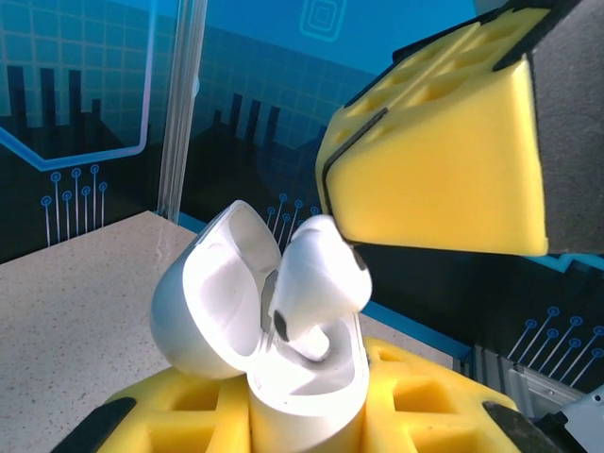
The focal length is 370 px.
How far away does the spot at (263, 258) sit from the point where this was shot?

Around 9.0 cm

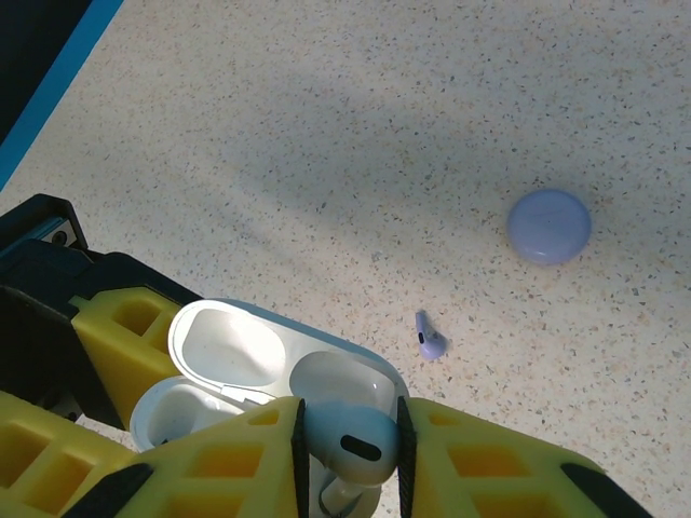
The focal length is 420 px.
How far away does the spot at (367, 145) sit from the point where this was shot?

Around 34.3 cm

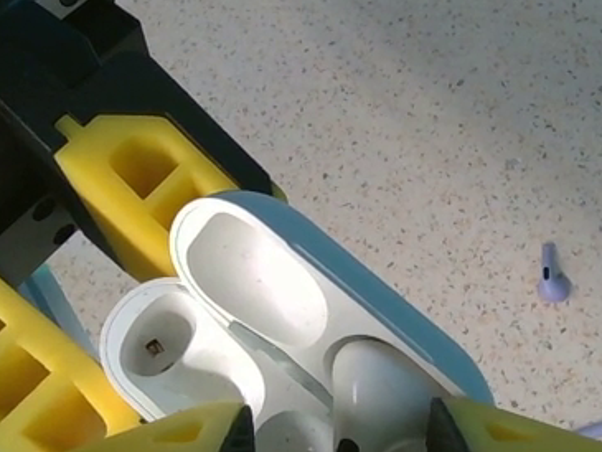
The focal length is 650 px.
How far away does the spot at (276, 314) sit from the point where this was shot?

Around 10.1 cm

